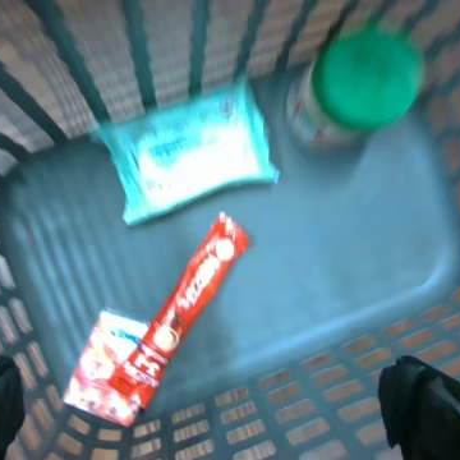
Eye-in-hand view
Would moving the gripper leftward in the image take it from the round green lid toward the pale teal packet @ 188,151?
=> Yes.
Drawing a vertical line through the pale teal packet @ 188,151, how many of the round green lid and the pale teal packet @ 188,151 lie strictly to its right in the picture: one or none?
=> One.
